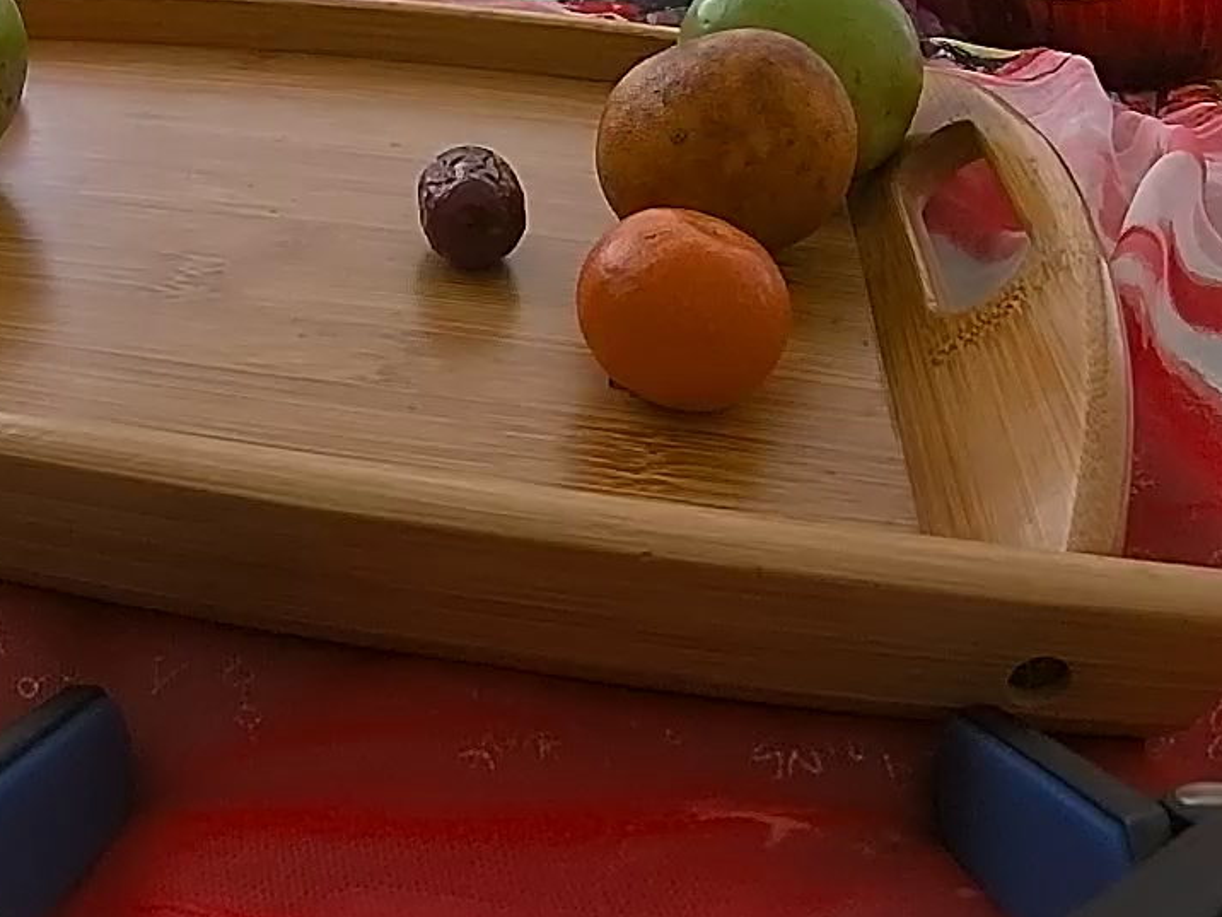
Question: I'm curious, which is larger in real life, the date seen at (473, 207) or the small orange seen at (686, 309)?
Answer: The small orange

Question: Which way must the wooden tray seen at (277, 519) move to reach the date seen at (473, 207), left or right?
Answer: Right

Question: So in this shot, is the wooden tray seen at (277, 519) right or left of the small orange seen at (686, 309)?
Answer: Left

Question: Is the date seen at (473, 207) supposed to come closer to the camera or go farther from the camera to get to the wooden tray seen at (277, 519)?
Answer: Closer

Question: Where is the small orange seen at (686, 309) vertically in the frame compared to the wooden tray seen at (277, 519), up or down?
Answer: Up

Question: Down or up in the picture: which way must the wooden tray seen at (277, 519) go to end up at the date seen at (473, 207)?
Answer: Up

